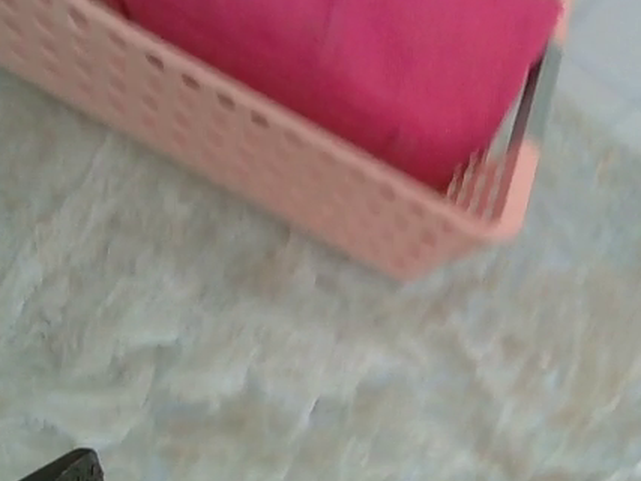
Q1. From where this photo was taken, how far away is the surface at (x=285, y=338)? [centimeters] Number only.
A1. 28.1

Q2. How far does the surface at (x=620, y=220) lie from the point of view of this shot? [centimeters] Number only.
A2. 40.4

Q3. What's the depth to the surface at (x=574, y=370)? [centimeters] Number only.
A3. 33.4

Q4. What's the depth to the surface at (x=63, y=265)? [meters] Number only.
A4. 0.261

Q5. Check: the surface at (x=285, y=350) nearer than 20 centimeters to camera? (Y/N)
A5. N

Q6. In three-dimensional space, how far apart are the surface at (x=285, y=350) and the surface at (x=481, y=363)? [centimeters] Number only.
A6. 11.1

